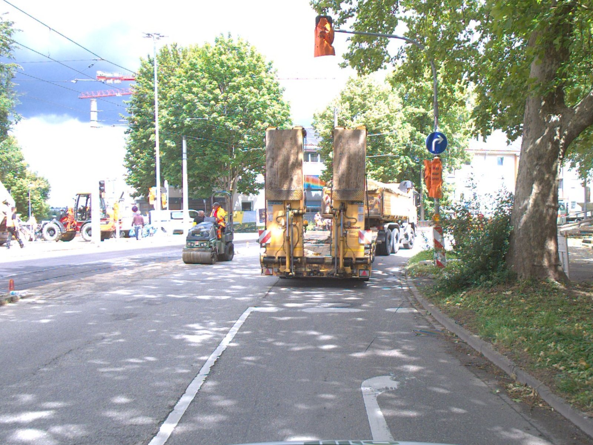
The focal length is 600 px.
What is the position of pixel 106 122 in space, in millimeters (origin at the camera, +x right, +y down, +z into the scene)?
(-9209, -4595, 29332)

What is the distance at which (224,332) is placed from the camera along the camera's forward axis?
8.36m

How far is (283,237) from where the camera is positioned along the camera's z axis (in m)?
13.3

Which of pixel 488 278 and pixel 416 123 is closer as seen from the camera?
pixel 488 278

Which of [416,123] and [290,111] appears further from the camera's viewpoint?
[416,123]

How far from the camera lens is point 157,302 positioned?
11350mm

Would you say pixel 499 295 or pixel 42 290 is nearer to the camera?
pixel 499 295

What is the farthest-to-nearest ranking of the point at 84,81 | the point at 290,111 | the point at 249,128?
the point at 249,128, the point at 290,111, the point at 84,81

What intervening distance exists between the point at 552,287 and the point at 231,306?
5.44 metres

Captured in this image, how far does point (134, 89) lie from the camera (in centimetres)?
5272

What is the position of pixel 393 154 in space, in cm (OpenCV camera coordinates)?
(900, -606, 5549)

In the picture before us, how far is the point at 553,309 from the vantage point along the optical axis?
26.8 ft

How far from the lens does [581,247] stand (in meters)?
21.2

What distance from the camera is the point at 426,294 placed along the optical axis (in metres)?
11.5

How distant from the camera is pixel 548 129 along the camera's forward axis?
964 centimetres

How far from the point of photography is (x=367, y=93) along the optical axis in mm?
53705

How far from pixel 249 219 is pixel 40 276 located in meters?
37.5

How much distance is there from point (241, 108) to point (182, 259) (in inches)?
1054

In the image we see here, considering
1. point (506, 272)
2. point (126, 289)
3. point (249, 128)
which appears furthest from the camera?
point (249, 128)

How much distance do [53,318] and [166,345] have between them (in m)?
2.89

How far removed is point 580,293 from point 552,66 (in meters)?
3.70

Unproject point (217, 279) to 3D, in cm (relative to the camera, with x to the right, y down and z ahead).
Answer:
(-202, 138, 1542)

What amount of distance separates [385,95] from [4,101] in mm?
32913
